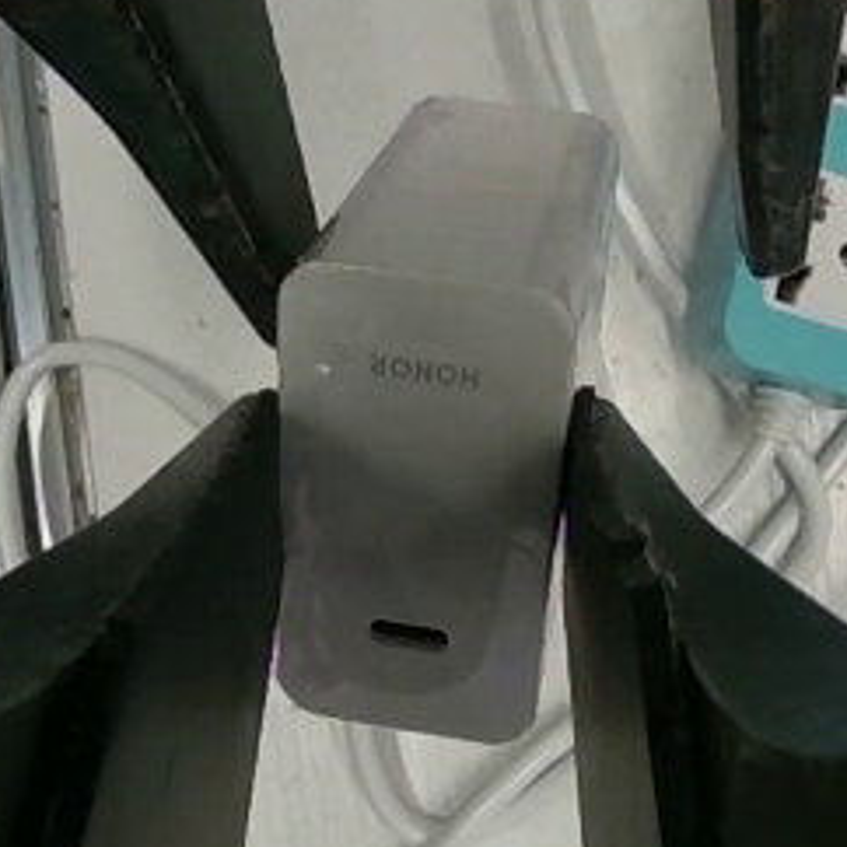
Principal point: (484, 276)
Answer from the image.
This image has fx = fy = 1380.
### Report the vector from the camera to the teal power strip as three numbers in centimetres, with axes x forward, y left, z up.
(30.8, -8.1, -1.2)

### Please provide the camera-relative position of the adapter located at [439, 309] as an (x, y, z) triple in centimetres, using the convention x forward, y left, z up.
(13.1, 0.4, -0.3)

